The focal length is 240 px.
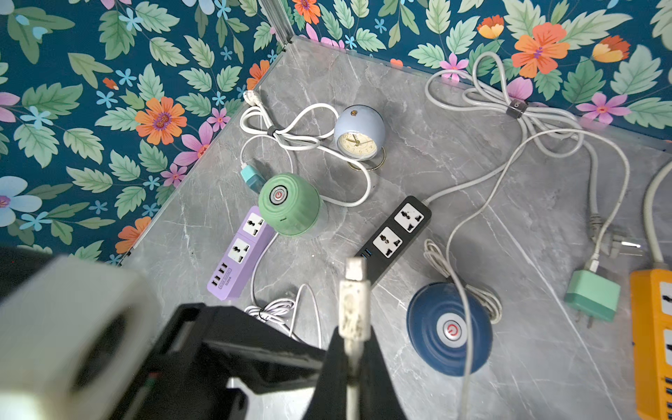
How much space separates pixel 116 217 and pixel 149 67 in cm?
32.2

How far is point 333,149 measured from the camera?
0.484 metres

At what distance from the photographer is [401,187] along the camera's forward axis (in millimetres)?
423

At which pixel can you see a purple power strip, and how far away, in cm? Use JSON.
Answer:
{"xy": [238, 250], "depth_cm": 42.3}

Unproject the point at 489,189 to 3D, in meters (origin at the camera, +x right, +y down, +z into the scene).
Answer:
(0.234, -0.023, 0.387)

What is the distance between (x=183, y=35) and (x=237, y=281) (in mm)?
489

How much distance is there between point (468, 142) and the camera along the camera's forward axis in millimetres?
423

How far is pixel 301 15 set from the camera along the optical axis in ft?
1.912

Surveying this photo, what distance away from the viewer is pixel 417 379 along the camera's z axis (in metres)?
0.325

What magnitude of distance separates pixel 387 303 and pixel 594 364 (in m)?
0.257

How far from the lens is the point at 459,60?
439 millimetres

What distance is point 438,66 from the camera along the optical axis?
1.553 feet

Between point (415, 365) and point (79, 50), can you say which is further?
point (79, 50)

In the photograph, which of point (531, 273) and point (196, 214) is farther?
point (196, 214)

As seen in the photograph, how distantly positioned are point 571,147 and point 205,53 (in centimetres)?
74.4

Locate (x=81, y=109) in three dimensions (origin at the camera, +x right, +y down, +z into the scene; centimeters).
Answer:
(-47.9, -15.9, 42.2)

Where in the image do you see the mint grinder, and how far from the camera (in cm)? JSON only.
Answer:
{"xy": [289, 203], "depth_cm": 33.5}

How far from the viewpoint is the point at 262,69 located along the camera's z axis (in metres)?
0.670

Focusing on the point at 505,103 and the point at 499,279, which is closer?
the point at 499,279

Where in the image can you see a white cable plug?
(354,290)
